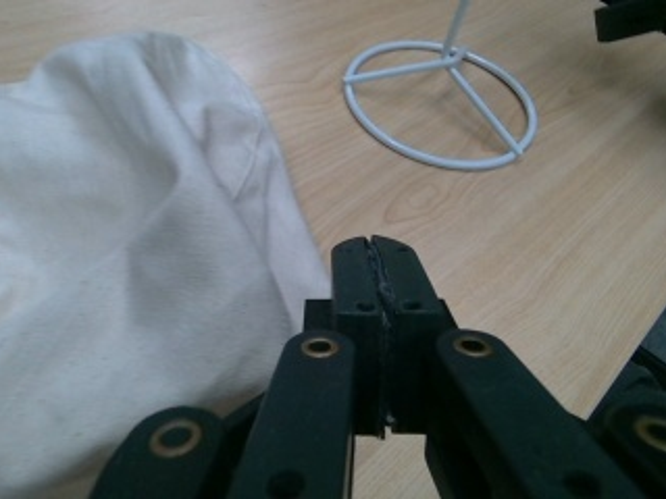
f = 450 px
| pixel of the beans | Not in this picture |
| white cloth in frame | Yes |
